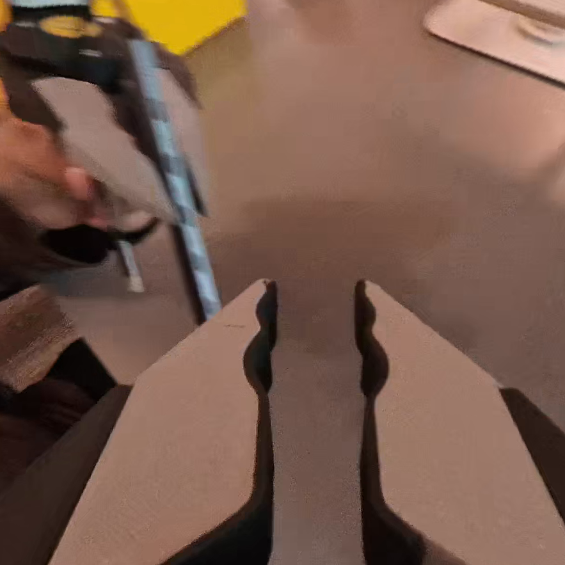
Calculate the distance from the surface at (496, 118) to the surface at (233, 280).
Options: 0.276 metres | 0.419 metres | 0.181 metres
0.276 metres
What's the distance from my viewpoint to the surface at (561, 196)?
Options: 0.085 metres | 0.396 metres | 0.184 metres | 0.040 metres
0.396 metres
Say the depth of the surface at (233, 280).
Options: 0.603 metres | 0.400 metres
0.400 metres
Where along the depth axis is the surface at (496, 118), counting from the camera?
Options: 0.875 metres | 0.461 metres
0.461 metres
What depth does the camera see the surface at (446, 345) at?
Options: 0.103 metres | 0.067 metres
0.103 metres
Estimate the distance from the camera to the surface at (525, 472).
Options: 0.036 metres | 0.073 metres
0.073 metres
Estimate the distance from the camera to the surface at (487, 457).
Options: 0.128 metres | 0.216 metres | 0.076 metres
0.076 metres
